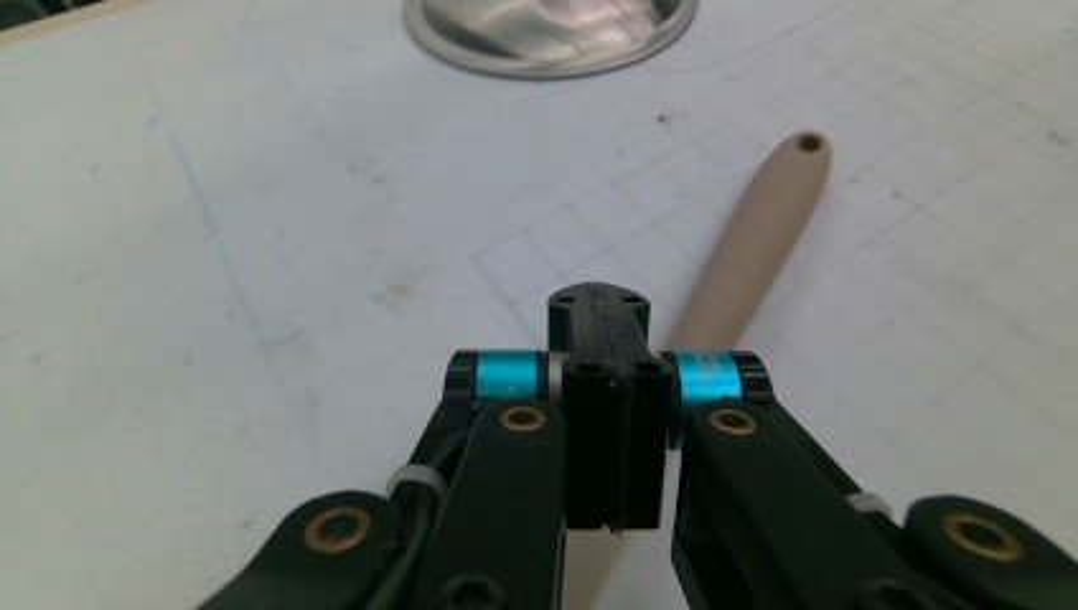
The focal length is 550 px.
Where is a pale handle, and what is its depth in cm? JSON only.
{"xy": [779, 196], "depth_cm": 18.1}
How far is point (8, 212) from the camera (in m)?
0.211
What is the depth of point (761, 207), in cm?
18.0
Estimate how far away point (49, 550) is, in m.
0.138
